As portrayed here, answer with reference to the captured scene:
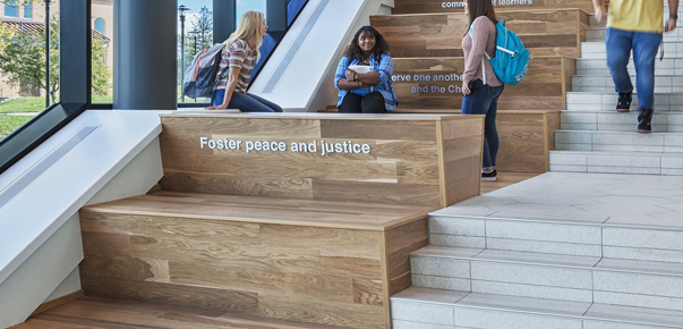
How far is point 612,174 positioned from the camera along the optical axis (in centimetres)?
613

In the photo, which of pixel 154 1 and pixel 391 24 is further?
pixel 391 24

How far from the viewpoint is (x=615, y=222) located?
4.12 m

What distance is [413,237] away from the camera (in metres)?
4.28

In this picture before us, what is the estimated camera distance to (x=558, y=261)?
4018 mm

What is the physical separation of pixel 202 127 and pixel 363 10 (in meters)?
3.09

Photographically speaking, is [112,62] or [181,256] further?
[112,62]

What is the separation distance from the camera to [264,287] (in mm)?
4214

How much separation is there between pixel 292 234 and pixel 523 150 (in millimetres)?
2718

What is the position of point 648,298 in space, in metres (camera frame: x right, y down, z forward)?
(1.27, 0.56, 3.72)

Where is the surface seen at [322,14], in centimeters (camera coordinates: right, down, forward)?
(-17, -133, 806)

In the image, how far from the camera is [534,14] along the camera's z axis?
25.2ft

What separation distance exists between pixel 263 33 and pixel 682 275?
10.6 feet

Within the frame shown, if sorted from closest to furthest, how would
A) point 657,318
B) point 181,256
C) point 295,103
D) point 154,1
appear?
point 657,318 → point 181,256 → point 154,1 → point 295,103

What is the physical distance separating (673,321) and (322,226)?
153 cm

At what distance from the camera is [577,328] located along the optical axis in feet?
11.8

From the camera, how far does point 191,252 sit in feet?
14.4

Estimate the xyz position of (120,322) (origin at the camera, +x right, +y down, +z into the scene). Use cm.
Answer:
(-102, 73, 412)

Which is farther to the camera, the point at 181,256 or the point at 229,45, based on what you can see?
the point at 229,45

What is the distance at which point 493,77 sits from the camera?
19.1 feet

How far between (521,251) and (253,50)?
8.29 feet

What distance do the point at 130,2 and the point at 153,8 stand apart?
5.5 inches

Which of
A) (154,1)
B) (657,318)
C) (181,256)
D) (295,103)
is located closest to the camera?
(657,318)
